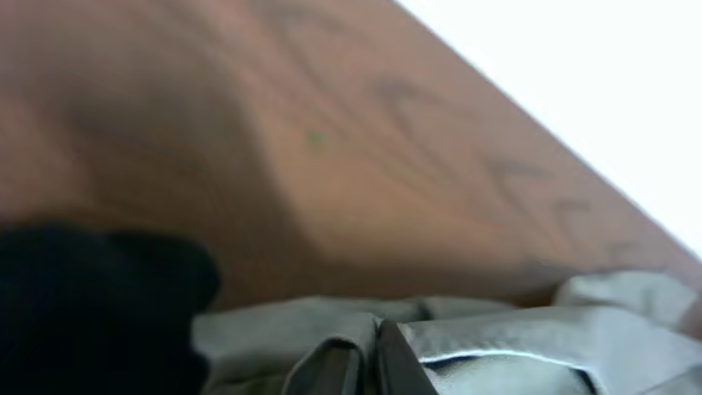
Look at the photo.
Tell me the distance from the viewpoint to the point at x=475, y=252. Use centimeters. Roughly 25.4 centimeters.
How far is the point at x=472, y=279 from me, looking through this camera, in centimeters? Roughly 24.2 centimeters.
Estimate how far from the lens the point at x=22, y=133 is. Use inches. Roughly 5.0 inches.
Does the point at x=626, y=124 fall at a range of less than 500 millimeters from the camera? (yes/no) Yes.
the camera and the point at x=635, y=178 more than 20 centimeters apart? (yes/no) Yes.
